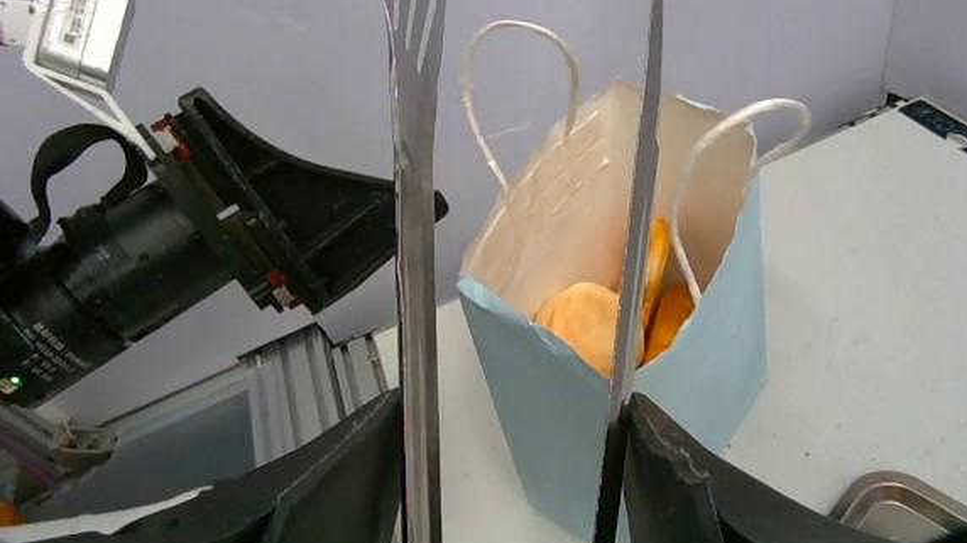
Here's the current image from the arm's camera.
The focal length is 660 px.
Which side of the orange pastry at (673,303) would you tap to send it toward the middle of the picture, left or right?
Right.
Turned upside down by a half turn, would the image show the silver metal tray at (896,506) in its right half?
No.
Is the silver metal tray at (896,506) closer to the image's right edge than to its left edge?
Yes.
